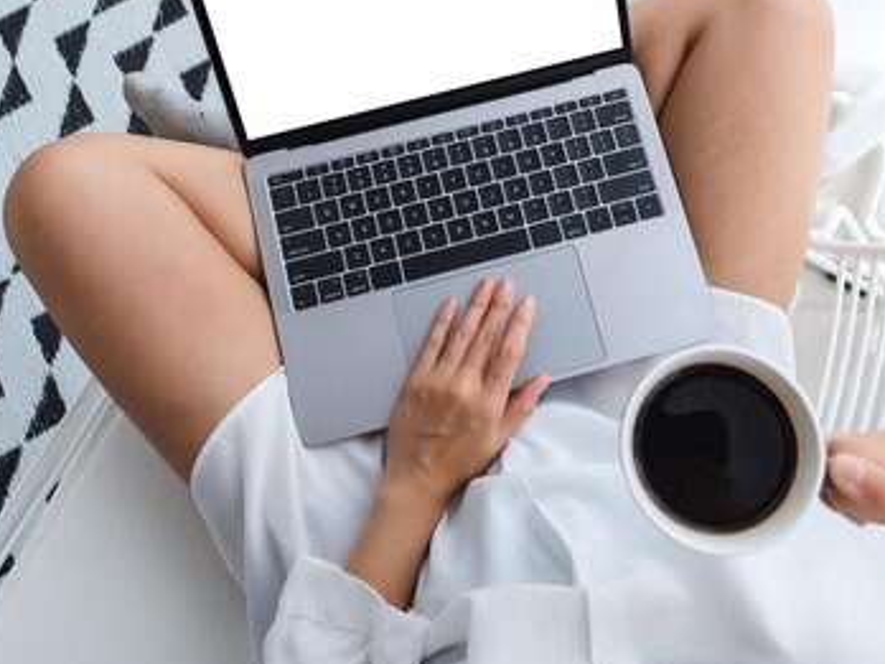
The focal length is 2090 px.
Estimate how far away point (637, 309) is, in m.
1.361
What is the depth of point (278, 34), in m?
1.379
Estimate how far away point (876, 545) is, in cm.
126.0
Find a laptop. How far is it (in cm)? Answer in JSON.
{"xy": [438, 105], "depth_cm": 143.0}
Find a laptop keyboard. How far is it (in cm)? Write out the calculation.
Location: (461, 197)
Edge pixels: (283, 242), (644, 156)
Span in pixels = sqrt((644 - 283)**2 + (242 - 156)**2) = 371 px
Actual span ~ 24.9 cm
Depth = focal length * actual span / span in pixels = 2090 * 24.9 / 371 = 140.3 cm
